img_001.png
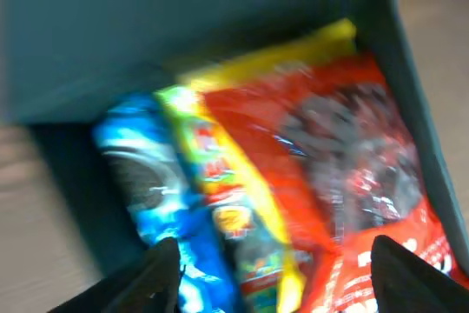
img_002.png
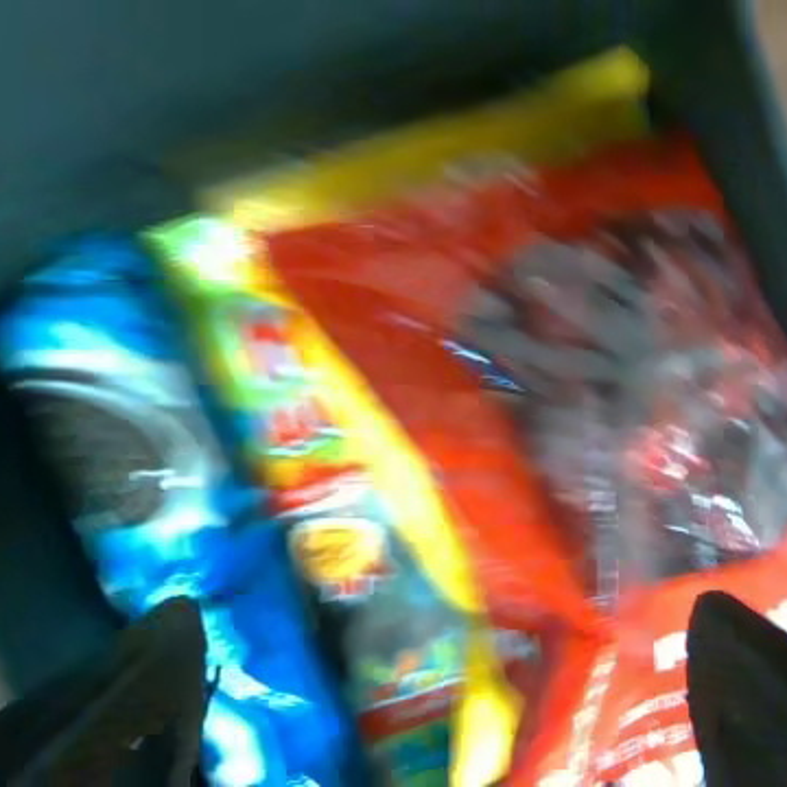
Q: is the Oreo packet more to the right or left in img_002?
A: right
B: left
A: B: left
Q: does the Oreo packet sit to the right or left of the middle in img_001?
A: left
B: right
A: A: left
